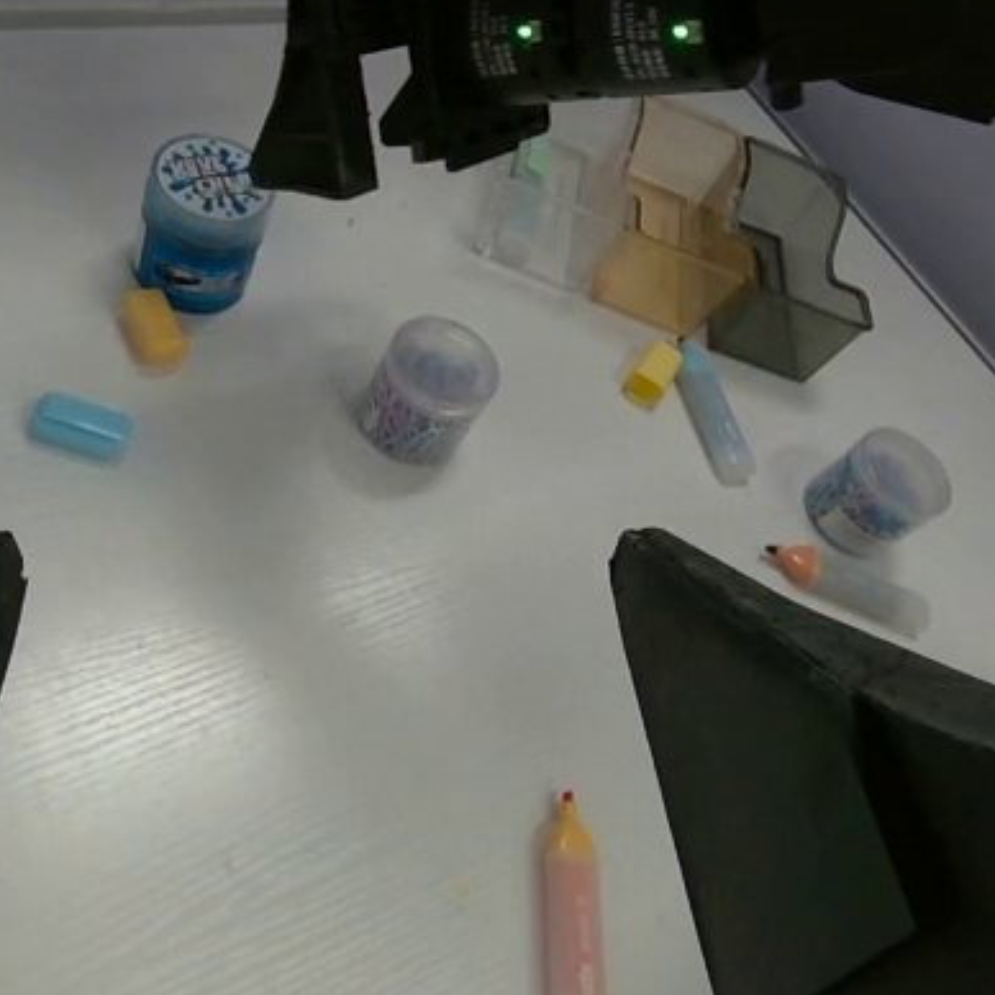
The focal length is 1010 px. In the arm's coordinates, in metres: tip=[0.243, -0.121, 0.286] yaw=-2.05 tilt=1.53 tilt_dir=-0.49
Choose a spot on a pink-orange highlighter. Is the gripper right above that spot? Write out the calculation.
Pink-orange highlighter: pixel (578, 986)
Spot straight below the gripper: (115, 921)
Error right in the image ~ 0.180 m
Error up in the image ~ -0.015 m
Image right, in the arm's axes = (cos(yaw), sin(yaw)) = (cos(-2.05), sin(-2.05)) = (-0.461, -0.887)
Image up, in the arm's axes = (-sin(yaw), cos(yaw)) = (0.887, -0.461)
Move = error right * image right + error up * image up = 0.180 * (-0.461, -0.887) + (-0.015) * (0.887, -0.461) = (-0.096, -0.153) m
Target = tip + move = (0.243, -0.121) + (-0.096, -0.153) = (0.147, -0.274) m
Length of the move = sqrt((-0.096)**2 + (-0.153)**2) = 0.181 m
Lined up (within 0.02 m)? 0.181 >= 0.02, so no
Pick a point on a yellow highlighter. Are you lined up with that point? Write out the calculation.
Yellow highlighter: pixel (155, 334)
Spot straight below the gripper: (115, 921)
Error right in the image ~ -0.019 m, after correcting for the viewing angle (in raw pixels, the point is right of the landing spot)
Error up in the image ~ 0.263 m
Image right, in the arm's axes = (cos(yaw), sin(yaw)) = (cos(-2.05), sin(-2.05)) = (-0.461, -0.887)
Image up, in the arm's axes = (-sin(yaw), cos(yaw)) = (0.887, -0.461)
Move = error right * image right + error up * image up = -0.019 * (-0.461, -0.887) + 0.263 * (0.887, -0.461) = (0.242, -0.104) m
Target = tip + move = (0.243, -0.121) + (0.242, -0.104) = (0.485, -0.225) m
Length of the move = sqrt(0.242**2 + (-0.104)**2) = 0.263 m
Lined up (within 0.02 m)? 0.263 >= 0.02, so no
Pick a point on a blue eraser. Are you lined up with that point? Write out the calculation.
Blue eraser: pixel (93, 429)
Spot straight below the gripper: (115, 921)
Error right in the image ~ -0.039 m
Error up in the image ~ 0.201 m
Image right, in the arm's axes = (cos(yaw), sin(yaw)) = (cos(-2.05), sin(-2.05)) = (-0.461, -0.887)
Image up, in the arm's axes = (-sin(yaw), cos(yaw)) = (0.887, -0.461)
Move = error right * image right + error up * image up = -0.039 * (-0.461, -0.887) + 0.201 * (0.887, -0.461) = (0.196, -0.058) m
Target = tip + move = (0.243, -0.121) + (0.196, -0.058) = (0.439, -0.179) m
Length of the move = sqrt(0.196**2 + (-0.058)**2) = 0.204 m
Lined up (within 0.02 m)? 0.204 >= 0.02, so no
